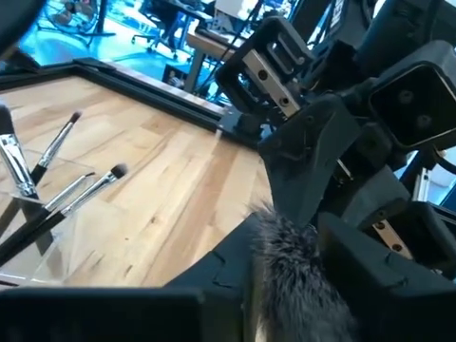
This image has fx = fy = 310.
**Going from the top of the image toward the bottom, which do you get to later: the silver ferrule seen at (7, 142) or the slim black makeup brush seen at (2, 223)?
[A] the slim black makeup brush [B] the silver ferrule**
[A] the slim black makeup brush

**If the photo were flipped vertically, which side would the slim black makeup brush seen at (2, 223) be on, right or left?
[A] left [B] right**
[A] left

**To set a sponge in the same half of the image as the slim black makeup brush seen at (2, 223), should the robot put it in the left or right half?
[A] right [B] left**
[B] left

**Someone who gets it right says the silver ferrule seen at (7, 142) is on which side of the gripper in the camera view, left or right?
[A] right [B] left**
[B] left

